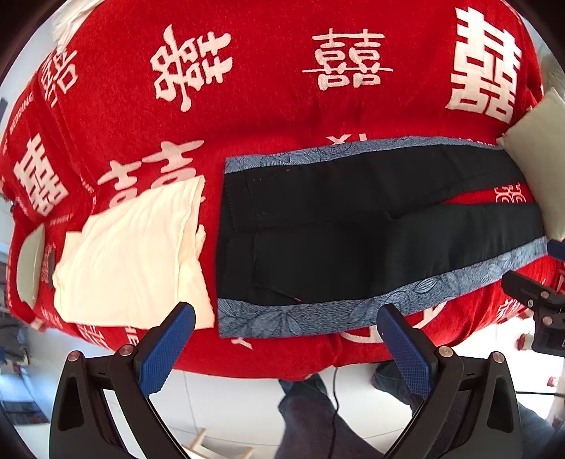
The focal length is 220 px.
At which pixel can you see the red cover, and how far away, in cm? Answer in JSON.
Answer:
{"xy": [283, 106], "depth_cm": 40.8}

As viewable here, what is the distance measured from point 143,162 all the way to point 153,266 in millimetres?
316

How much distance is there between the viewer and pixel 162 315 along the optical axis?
340mm

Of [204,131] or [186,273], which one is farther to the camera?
[204,131]

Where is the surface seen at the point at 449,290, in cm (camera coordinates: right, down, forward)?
(27.3, 8.2, 27.8)

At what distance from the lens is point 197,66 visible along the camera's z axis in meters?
0.313

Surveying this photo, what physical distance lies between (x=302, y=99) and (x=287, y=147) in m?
0.119

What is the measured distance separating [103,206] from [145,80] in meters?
0.403

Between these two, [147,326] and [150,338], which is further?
[147,326]

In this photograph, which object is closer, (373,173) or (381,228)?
(381,228)

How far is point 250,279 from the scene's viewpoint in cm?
33.8

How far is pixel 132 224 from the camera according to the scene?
1.384ft

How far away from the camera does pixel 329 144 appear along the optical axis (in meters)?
0.455

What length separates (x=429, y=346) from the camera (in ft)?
0.222

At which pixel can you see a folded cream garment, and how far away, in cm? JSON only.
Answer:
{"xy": [134, 254], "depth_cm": 39.2}

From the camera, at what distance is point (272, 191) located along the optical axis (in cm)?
40.3

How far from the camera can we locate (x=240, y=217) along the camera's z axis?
0.384m

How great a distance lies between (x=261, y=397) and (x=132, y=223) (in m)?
0.795

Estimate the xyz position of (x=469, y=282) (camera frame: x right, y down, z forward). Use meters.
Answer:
(0.324, 0.072, 0.272)
